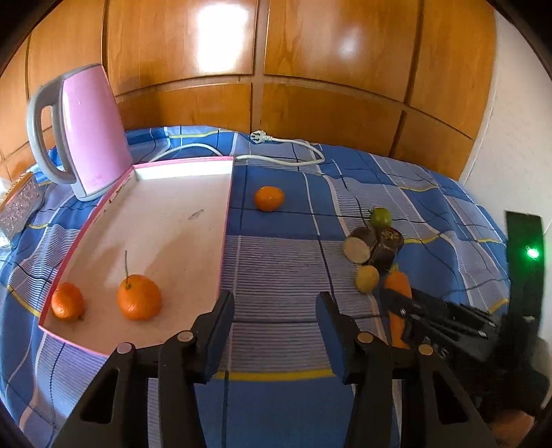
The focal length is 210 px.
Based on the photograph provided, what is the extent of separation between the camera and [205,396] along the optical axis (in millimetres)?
115

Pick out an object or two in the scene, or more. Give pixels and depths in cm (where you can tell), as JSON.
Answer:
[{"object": "pink tray", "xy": [189, 230], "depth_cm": 23.1}, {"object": "pink kettle", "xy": [90, 134]}, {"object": "patterned tissue box", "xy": [17, 203]}, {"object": "loose orange", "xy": [269, 198], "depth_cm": 26.1}]

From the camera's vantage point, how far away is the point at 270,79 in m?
0.365

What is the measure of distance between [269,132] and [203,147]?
160 millimetres

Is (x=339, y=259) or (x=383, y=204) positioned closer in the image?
(x=339, y=259)

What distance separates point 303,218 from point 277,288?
0.113 m

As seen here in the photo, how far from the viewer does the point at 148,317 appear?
143 mm

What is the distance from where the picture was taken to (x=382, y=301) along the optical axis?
176 mm

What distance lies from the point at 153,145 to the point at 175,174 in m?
0.199

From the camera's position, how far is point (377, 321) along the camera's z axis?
171 millimetres

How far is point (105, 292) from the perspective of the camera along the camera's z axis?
0.159 metres

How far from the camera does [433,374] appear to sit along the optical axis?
4.9 centimetres

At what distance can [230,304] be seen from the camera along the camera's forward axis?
0.106 m

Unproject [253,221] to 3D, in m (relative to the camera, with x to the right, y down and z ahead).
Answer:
(-0.026, -0.023, 0.258)

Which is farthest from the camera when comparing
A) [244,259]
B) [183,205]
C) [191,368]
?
[183,205]

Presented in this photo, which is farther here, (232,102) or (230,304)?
(232,102)

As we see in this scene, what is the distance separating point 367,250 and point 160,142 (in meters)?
0.482

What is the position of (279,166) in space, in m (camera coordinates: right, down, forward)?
(0.009, -0.126, 0.349)
